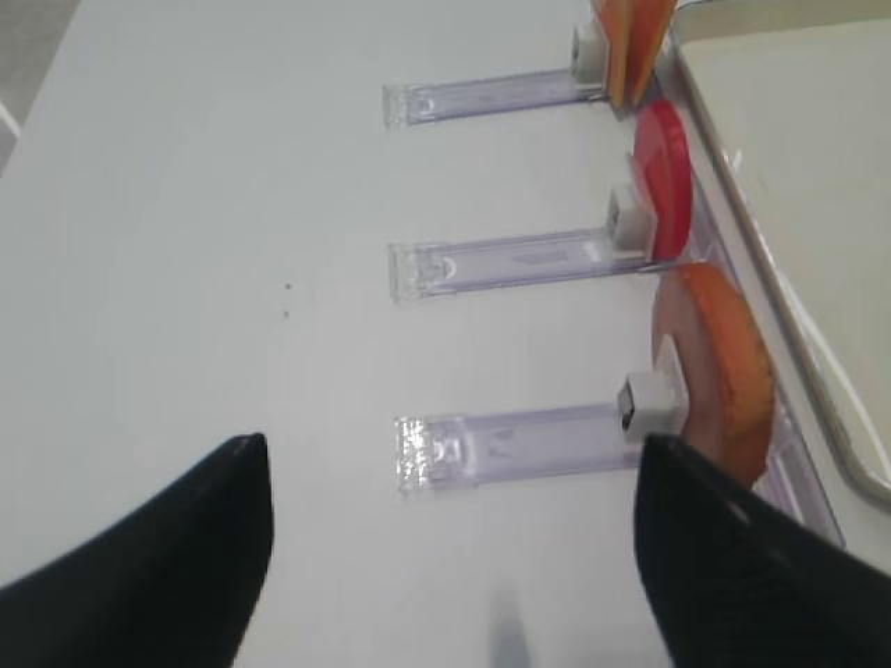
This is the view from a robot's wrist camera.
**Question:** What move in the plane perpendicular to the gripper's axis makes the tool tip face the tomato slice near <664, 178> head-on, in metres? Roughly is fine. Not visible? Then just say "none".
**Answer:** right by 0.11m and up by 0.00m

